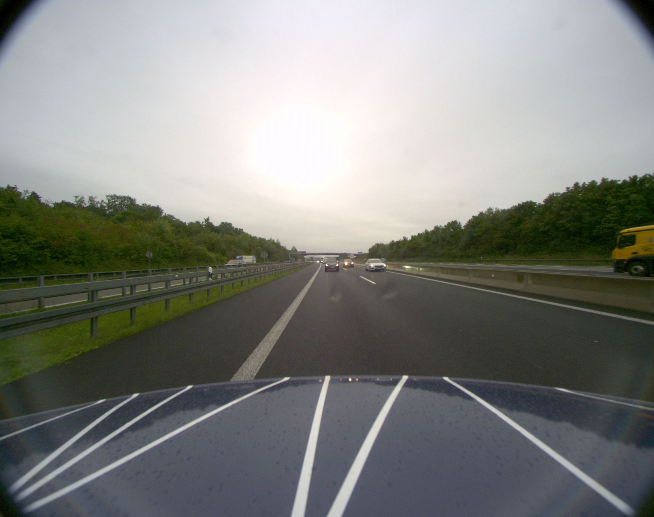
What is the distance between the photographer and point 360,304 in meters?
8.37

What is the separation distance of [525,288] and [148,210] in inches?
3955

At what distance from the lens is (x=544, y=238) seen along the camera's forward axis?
4129 cm

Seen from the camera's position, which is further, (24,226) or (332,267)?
(332,267)

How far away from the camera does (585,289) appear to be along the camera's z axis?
6903mm

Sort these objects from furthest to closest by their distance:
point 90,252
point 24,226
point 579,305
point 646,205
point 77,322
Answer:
point 646,205 > point 90,252 > point 24,226 > point 579,305 > point 77,322

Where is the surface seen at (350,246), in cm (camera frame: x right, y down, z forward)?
(745, -489, 7639)

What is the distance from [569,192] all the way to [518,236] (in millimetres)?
10996

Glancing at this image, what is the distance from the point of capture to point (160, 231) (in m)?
32.1

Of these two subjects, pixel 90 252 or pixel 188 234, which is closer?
pixel 90 252

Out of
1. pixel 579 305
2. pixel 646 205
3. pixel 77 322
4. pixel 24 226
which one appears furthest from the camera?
pixel 646 205

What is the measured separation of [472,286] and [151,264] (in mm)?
33459

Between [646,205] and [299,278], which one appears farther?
[646,205]

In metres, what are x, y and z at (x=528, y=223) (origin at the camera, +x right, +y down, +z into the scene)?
(39.55, -7.45, 45.40)

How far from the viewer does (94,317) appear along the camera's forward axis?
4.81 m

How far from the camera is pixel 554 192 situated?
42.3 m

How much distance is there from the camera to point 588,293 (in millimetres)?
6815

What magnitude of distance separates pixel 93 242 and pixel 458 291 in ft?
102

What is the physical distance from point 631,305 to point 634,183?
4561 cm

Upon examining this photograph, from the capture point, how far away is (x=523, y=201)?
157 feet

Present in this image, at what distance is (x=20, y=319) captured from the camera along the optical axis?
6.44 meters

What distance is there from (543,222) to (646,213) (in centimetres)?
1218

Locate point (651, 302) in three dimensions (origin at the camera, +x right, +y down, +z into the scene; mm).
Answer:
(7723, 982, 5488)
